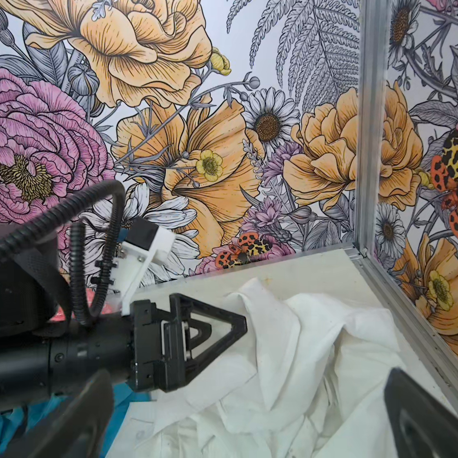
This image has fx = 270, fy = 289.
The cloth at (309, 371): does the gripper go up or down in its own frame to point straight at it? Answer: Down
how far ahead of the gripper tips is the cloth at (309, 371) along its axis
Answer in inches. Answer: 6.2 in
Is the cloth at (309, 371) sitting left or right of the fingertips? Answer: Right
